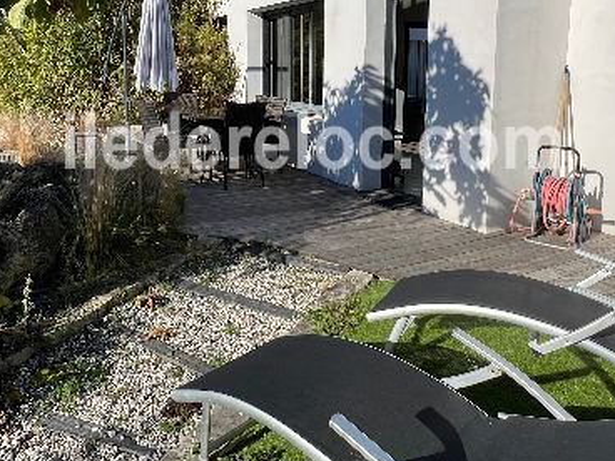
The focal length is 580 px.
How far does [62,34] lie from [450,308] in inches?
337

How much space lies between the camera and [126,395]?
3525 millimetres

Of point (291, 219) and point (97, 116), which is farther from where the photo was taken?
point (97, 116)

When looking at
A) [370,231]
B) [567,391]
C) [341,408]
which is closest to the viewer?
[341,408]

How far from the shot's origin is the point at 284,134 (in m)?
10.9

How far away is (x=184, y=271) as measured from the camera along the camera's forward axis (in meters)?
5.34

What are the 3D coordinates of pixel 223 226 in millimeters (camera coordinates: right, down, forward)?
(-967, -88, 6795)

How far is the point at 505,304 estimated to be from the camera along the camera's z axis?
10.7 feet

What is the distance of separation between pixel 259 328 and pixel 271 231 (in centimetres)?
242

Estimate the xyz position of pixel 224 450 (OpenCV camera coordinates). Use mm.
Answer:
(-403, 1046, 3071)

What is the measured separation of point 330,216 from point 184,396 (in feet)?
16.0

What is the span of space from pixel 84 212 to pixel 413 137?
336 inches

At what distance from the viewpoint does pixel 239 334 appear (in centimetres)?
421

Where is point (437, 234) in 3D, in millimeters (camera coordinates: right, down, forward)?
(1453, 9, 6607)

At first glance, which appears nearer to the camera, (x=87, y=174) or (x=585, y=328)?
(x=585, y=328)

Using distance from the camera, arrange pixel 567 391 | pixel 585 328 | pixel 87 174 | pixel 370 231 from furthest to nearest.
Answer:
pixel 370 231 > pixel 87 174 > pixel 567 391 > pixel 585 328

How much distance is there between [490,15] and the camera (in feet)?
19.7

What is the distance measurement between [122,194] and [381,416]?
403 cm

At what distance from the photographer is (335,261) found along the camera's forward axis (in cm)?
562

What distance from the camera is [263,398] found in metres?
2.51

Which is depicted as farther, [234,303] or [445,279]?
[234,303]

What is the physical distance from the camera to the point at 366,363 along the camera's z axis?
2.74 meters

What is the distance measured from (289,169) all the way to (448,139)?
436cm
